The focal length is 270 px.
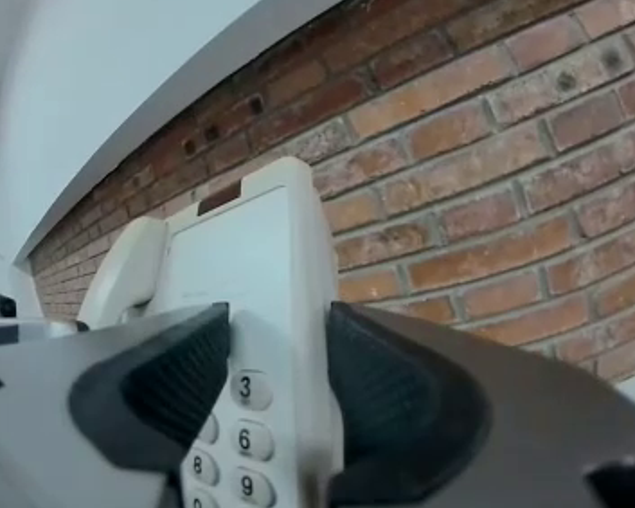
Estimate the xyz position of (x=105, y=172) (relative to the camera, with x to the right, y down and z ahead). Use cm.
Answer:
(-57.8, -19.2, 58.5)

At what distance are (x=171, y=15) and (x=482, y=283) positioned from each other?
0.63 meters

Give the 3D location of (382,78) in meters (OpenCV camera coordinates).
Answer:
(0.103, -0.246, 0.339)

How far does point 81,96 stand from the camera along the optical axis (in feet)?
1.45

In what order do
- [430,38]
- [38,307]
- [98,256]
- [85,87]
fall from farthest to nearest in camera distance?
1. [38,307]
2. [98,256]
3. [85,87]
4. [430,38]

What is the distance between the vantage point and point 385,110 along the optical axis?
13.90 inches

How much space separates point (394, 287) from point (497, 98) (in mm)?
300

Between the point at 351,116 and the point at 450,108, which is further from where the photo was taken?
the point at 351,116

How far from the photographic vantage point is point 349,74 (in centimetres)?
35.4

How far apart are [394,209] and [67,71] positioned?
923 mm

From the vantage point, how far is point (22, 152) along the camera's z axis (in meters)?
0.76

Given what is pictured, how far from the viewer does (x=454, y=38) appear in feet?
0.94

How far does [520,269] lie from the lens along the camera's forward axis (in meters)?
0.35

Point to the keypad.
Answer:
(243, 480)

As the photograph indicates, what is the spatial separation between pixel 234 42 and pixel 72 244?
3.922ft

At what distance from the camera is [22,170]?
0.80m

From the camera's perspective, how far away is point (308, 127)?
0.40 m

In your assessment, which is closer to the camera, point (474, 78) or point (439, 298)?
point (474, 78)
